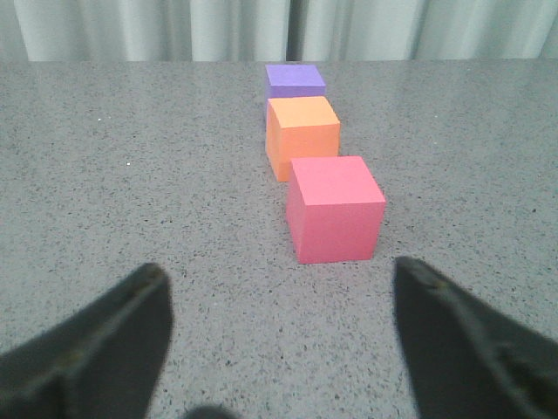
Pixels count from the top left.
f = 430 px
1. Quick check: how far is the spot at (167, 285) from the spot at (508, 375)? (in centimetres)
Straight-line distance, the spot at (167, 285) to the spot at (508, 375): 7.6 centimetres.
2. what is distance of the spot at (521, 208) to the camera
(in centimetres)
The spot at (521, 208) has a depth from the camera of 40.9 centimetres.
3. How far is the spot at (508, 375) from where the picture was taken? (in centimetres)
The camera sees the spot at (508, 375) at a depth of 7.0 centimetres.
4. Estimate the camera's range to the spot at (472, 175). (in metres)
The spot at (472, 175) lies at roughly 0.453 metres from the camera.
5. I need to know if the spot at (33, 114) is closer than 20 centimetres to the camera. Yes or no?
No
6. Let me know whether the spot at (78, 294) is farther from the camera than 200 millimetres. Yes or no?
Yes
